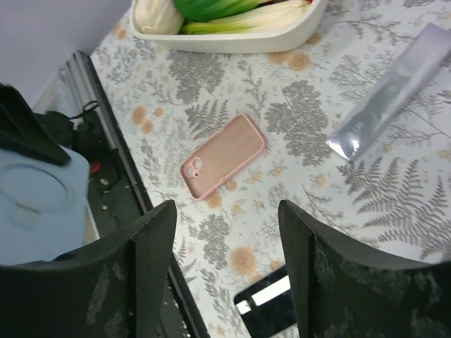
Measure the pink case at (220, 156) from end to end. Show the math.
Physical size ≈ 15.3 cm
Opposite edges: (186, 184), (256, 128)
Size in the image = √((256 − 186)² + (184 − 128)²) = 90 px
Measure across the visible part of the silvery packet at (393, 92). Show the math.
Physical size ≈ 3.9 cm
Opposite edges: (379, 79), (405, 103)
Size in the image = √((405 − 379)² + (103 − 79)²) = 35 px
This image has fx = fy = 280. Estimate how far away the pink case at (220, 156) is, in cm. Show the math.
Distance from the camera = focal length × physical size ÷ size in the image = 280 × 15.3 ÷ 90 = 47.6 cm
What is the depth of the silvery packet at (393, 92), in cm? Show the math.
Distance from the camera = focal length × physical size ÷ size in the image = 280 × 3.9 ÷ 35 = 31.2 cm
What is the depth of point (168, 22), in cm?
46.6
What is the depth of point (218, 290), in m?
0.422
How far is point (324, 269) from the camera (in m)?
0.078
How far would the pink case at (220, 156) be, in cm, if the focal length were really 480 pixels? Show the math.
Distance from the camera = focal length × physical size ÷ size in the image = 480 × 15.3 ÷ 90 = 81.6 cm
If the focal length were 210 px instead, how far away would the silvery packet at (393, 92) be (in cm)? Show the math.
Distance from the camera = focal length × physical size ÷ size in the image = 210 × 3.9 ÷ 35 = 23.4 cm
